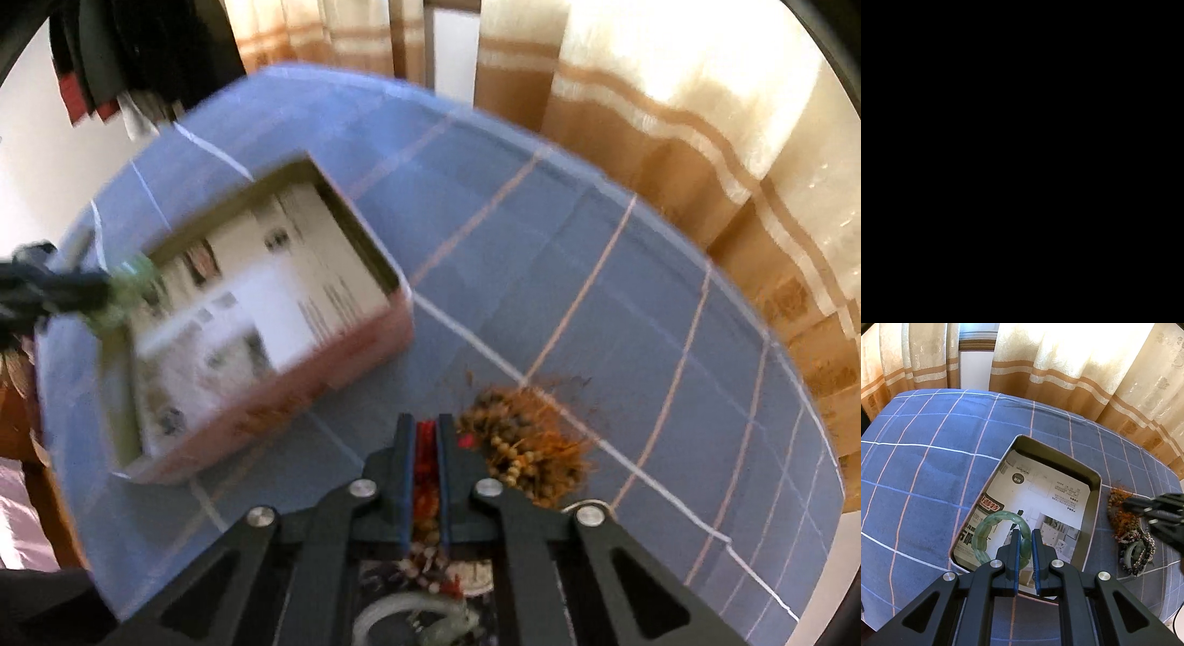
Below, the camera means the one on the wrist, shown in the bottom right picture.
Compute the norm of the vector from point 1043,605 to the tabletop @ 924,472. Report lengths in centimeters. From point 1043,605 to the tabletop @ 924,472 it is 26.8 centimeters.
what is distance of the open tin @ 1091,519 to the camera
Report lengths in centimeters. Relative to the camera, the open tin @ 1091,519 sits at a depth of 19.5 centimeters.
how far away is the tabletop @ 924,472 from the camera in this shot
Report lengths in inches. The range from the camera to the tabletop @ 924,472 is 8.2 inches.
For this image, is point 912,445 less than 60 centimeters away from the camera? yes
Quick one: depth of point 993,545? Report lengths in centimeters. Relative to the camera, point 993,545 sits at a depth of 18.4 centimeters.
